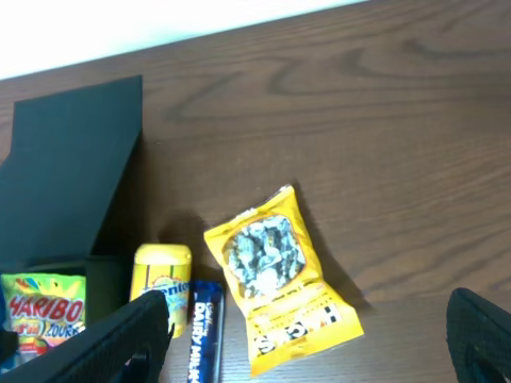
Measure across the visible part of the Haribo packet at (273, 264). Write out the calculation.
True size ≈ 15.6 cm
Endpoints: (252, 209), (308, 354)
Size in pixels = √((308 - 252)² + (354 - 209)²) = 155 px
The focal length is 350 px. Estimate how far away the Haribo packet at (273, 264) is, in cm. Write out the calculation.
Depth = focal length · true size / size in pixels = 350 · 15.6 / 155 = 35.2 cm
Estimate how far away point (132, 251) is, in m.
0.413
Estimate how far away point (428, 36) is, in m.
0.399
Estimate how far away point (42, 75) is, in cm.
49.6
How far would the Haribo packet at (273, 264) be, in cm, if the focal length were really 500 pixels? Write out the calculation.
Depth = focal length · true size / size in pixels = 500 · 15.6 / 155 = 50.3 cm
